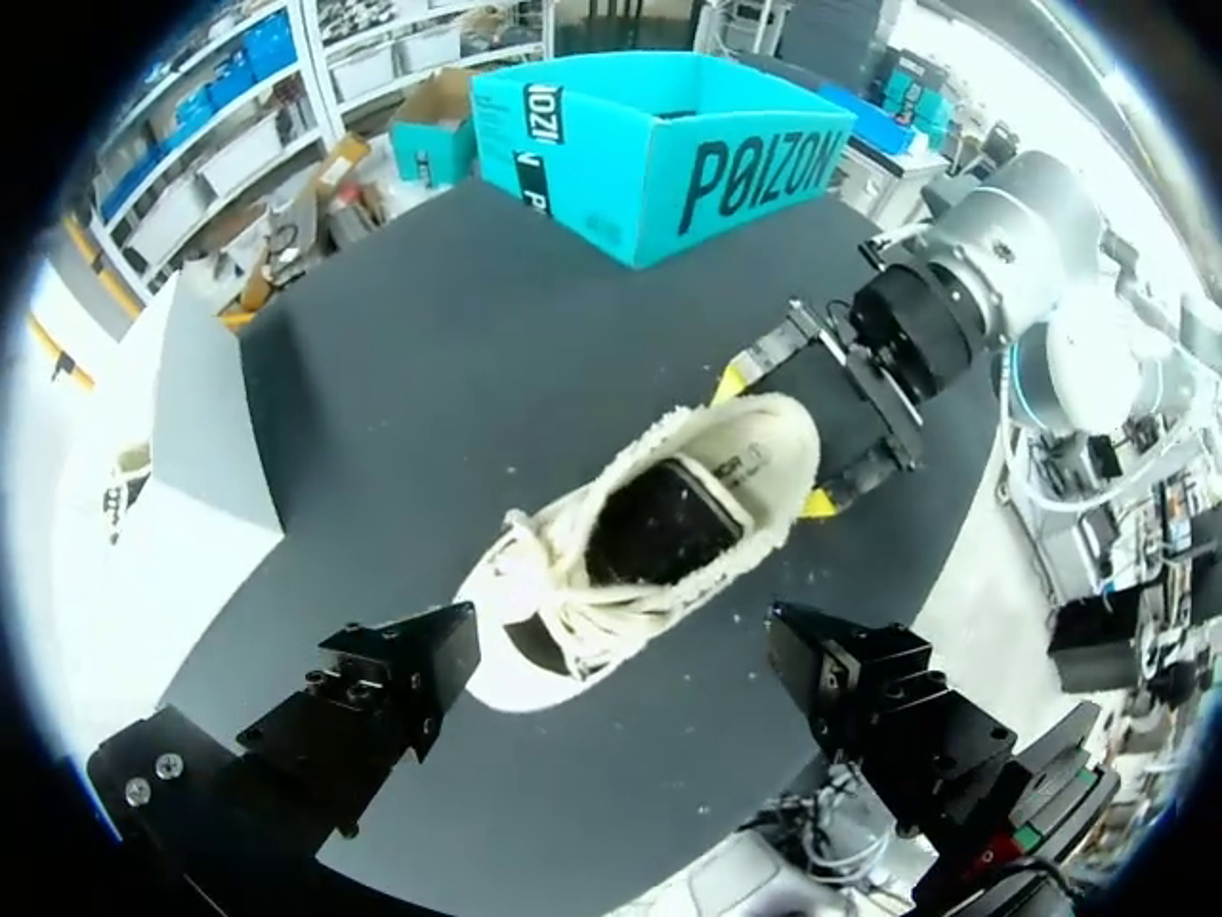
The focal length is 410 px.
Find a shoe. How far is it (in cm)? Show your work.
Location: (596, 574)
Edges: (593, 481), (681, 620)
Span in the image = sqrt((681 - 593)^2 + (620 - 481)^2) = 165 px
Physical span: about 7.0 cm
Distance from the camera = focal length * physical span / span in the image = 410 * 7.0 / 165 = 17.4 cm
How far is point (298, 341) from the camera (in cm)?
29.9
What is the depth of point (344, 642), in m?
0.063
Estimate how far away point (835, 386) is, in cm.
31.4
